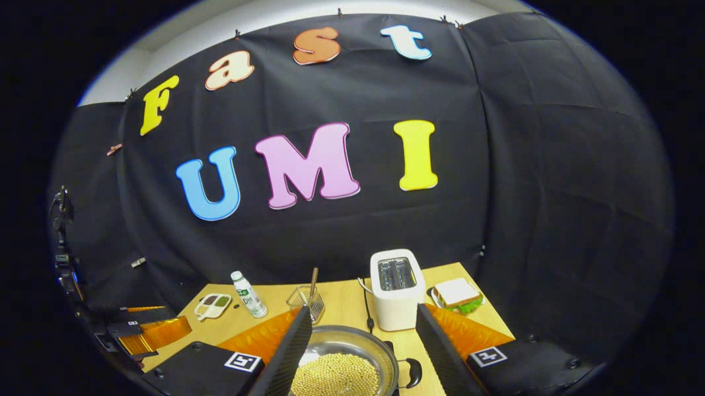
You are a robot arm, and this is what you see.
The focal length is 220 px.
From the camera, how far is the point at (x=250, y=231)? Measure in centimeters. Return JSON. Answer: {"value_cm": 84.3}
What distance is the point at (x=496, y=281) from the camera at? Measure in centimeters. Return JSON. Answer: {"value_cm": 81.0}
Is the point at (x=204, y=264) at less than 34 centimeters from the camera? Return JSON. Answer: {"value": false}
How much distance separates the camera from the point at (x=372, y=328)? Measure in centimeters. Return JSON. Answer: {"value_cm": 46.9}
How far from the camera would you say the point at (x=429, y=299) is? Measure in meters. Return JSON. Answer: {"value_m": 0.551}
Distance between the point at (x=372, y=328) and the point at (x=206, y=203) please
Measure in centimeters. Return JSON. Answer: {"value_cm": 84.9}
